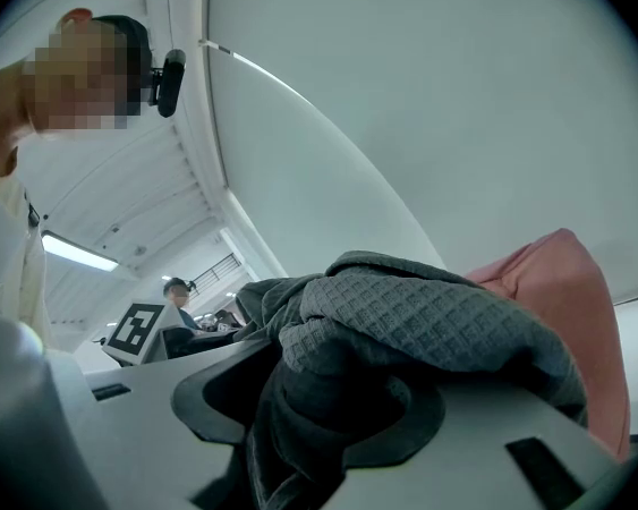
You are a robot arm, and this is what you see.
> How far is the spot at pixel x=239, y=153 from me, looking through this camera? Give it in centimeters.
120 centimeters
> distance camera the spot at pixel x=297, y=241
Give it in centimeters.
134 centimeters
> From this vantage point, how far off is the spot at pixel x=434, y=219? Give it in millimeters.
435 millimeters
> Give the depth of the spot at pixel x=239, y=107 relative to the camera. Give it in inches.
32 inches
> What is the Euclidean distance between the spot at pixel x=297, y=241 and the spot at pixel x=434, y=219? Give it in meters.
1.03 meters
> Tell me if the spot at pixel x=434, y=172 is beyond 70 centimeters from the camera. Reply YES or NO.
NO
